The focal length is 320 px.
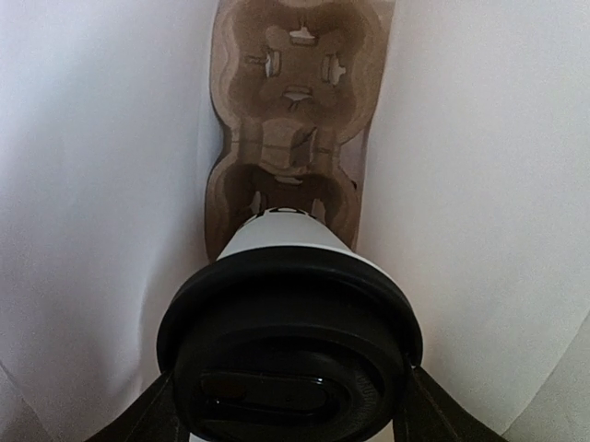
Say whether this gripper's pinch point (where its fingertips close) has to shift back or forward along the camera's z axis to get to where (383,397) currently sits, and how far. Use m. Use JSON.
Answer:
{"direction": "back", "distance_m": 0.023}

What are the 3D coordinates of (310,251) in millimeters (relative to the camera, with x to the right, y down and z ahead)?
(6, 9, 83)

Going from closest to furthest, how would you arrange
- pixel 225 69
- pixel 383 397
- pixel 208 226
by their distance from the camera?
pixel 383 397
pixel 225 69
pixel 208 226

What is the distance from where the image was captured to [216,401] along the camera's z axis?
7.7cm

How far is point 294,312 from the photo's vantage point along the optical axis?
0.072 meters

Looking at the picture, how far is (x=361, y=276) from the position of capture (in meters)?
0.080

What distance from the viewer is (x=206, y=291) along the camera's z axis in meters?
0.081

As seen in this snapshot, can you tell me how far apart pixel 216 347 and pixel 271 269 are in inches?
0.94

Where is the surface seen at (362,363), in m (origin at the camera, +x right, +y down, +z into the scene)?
(0.019, 0.036, 0.073)

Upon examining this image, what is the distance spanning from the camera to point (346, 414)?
2.94 inches

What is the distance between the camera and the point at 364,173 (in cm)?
18.2

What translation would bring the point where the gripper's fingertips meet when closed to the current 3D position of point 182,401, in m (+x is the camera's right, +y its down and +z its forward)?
(-0.030, -0.002, -0.019)

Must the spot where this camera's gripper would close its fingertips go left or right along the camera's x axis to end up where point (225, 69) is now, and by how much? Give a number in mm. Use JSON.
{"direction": "left", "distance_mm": 36}

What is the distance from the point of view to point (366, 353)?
0.071m

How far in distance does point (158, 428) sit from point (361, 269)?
69mm

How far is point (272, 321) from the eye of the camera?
7.0 centimetres

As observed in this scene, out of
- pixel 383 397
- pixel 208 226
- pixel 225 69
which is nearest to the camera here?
pixel 383 397

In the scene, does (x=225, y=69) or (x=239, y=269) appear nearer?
(x=239, y=269)

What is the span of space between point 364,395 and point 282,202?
0.129 m

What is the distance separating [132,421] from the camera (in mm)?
57

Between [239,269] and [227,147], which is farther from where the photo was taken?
[227,147]

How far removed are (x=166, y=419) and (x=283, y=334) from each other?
43 millimetres

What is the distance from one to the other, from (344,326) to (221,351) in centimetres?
3.0

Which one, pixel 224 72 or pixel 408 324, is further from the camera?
pixel 224 72

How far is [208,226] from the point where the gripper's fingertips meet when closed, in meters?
0.119

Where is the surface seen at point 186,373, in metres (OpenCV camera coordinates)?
(-0.026, 0.040, 0.072)
